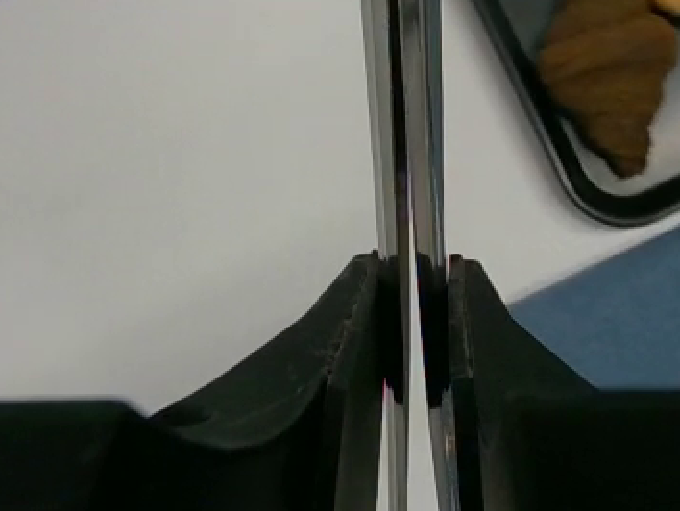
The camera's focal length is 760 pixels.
Estimate the camera's range to the surface at (202, 29). Roughly is fine. Tell me briefly. The surface at (202, 29) sits about 44cm away.
Kindly provide the distance between the surface at (216, 18) and the surface at (335, 365). Roughly is fine. Tell me briefly. About 39cm, straight-line.
From the camera, how far is the surface at (335, 365)? Roughly is fine. Tell me briefly. The depth is 9cm.
the depth at the surface at (607, 183)? Roughly is fine. Tell me briefly. 39cm or so.
Compute the depth of the surface at (289, 164) in camera coordinates. Roughly is fine. Tell me briefly. 44cm from the camera.
